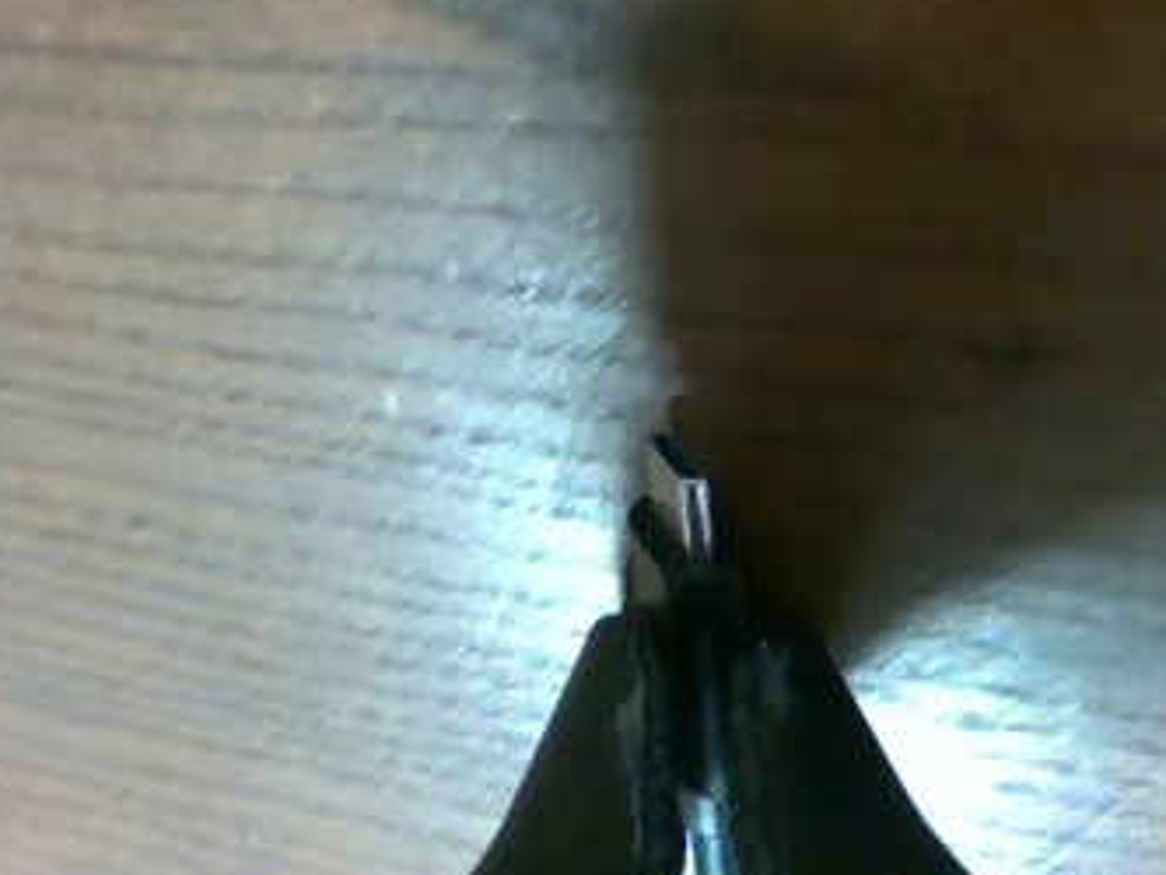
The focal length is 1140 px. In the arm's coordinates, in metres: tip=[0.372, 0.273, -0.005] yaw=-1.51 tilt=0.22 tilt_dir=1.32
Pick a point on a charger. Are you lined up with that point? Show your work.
Charger: at (684, 498)
Where the gripper would land: (682, 670)
Error right in the image ≈ 0.001 m
Error up in the image ≈ 0.019 m
Image right, in the arm's axes = (cos(yaw), sin(yaw)) = (cos(-1.51), sin(-1.51)) = (0.061, -0.998)
Image up, in the arm's axes = (-sin(yaw), cos(yaw)) = (0.998, 0.061)
Move = error right × image right + error up × image up = 0.001 × (0.061, -0.998) + 0.019 × (0.998, 0.061) = (0.019, 0.000) m
Target = tip + move = (0.372, 0.273) + (0.019, 0.000) = (0.391, 0.273) m
Length of the move = √(0.019² + 0.000²) = 0.019 m
Lined up (within 0.02 m)? 0.019 < 0.02, so yes
